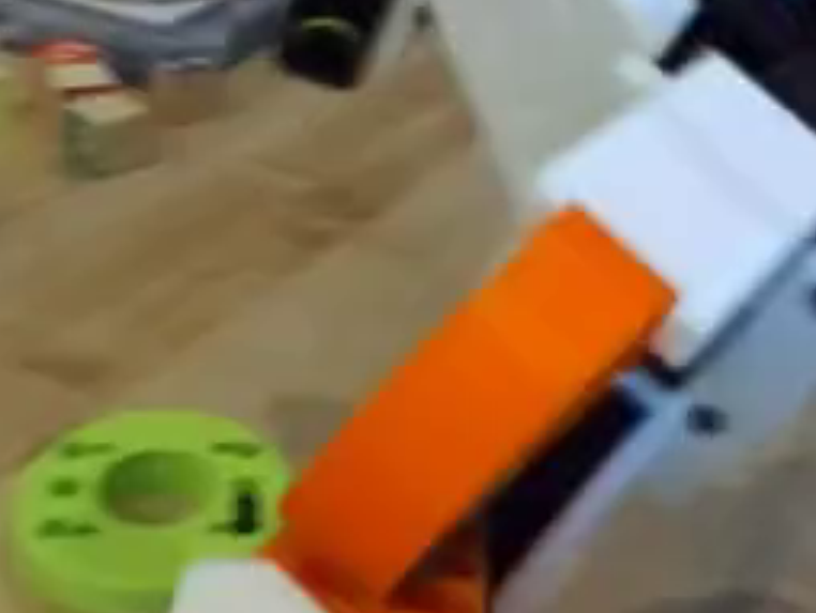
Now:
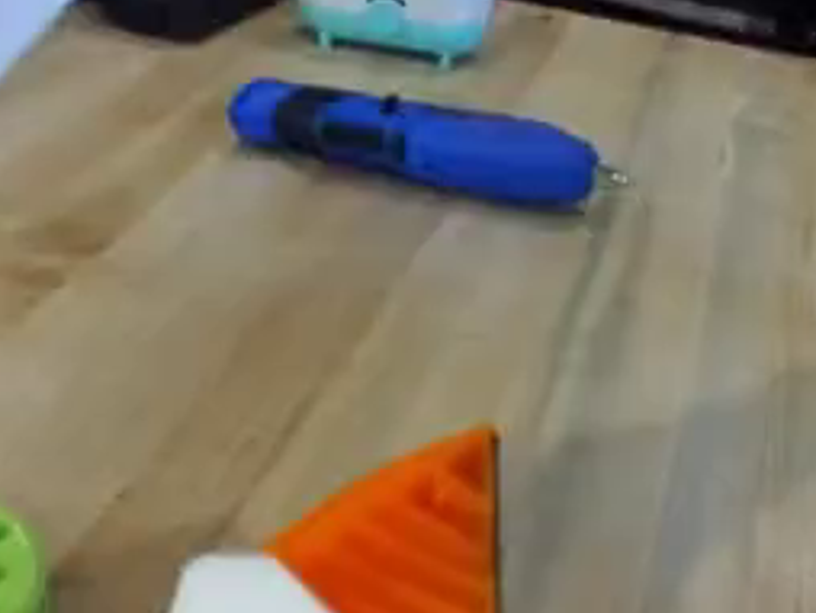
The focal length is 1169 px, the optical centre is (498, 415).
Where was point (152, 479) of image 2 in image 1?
hidden
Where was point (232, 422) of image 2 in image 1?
hidden
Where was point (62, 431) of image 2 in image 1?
[318, 379]
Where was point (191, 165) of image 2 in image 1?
[461, 149]
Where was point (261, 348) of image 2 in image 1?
hidden
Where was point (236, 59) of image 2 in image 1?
hidden
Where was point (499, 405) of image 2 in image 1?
hidden
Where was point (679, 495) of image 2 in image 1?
out of view
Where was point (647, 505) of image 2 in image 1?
out of view
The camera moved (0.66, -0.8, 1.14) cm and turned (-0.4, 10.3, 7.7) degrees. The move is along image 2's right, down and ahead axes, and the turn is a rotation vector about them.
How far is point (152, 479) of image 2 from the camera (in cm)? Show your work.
Same point in image 1: hidden, so can't triangulate
Depth by eye ≈ 42.6 cm
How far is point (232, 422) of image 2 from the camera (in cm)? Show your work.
Same point in image 1: hidden, so can't triangulate
Depth by eye ≈ 46.0 cm
